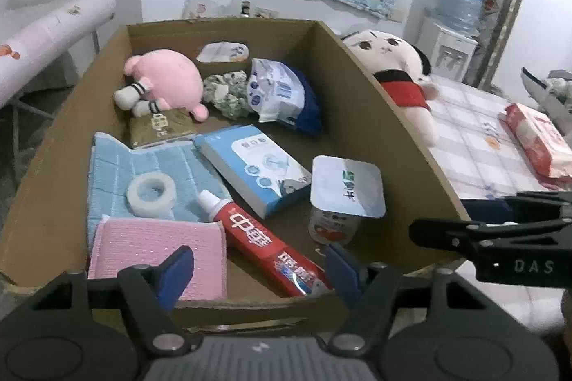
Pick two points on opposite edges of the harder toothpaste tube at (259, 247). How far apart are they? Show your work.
True size ≈ 2.6 cm
Edge pixels: (251, 259), (270, 232)
Size in the image = √((270 − 251)² + (259 − 232)²) = 33 px
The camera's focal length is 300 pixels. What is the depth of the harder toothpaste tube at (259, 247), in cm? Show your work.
Distance from the camera = focal length × true size / size in the image = 300 × 2.6 / 33 = 23.6 cm
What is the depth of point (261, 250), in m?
0.227
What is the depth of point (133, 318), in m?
0.067
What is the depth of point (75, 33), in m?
0.689
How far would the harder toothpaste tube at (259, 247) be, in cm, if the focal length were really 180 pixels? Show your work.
Distance from the camera = focal length × true size / size in the image = 180 × 2.6 / 33 = 14.2 cm
